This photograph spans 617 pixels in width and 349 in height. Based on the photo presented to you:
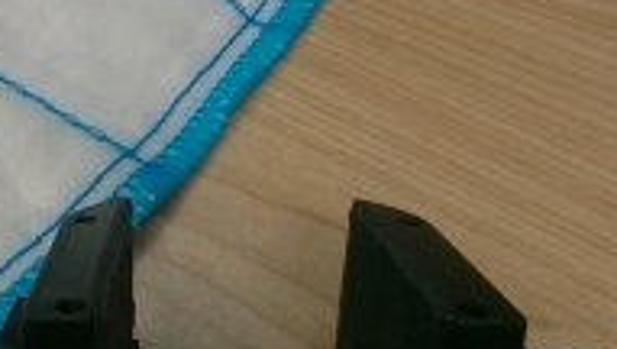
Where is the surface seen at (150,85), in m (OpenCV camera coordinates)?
(-0.033, -0.018, 0.143)

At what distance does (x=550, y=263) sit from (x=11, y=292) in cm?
9.4

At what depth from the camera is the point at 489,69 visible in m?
0.159

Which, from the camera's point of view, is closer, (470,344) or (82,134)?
(470,344)

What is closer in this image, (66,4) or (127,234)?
(127,234)

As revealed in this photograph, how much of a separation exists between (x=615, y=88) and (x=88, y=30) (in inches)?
4.36

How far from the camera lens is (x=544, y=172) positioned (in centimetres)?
14.5

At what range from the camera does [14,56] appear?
14.3cm

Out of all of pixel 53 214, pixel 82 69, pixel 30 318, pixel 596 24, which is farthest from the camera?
pixel 596 24

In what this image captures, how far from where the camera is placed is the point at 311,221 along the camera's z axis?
0.130m

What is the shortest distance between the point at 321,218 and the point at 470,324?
0.204 ft

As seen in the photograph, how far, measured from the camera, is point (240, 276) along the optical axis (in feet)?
0.398

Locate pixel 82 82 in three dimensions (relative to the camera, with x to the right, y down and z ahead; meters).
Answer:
(-0.047, -0.019, 0.141)

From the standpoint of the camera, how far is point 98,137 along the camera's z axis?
133 mm

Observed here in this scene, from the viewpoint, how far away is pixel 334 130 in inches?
5.64

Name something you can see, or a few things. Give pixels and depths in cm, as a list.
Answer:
- blue hem (198, 147): 13.5 cm

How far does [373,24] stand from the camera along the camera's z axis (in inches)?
6.39

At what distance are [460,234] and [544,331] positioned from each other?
21 millimetres
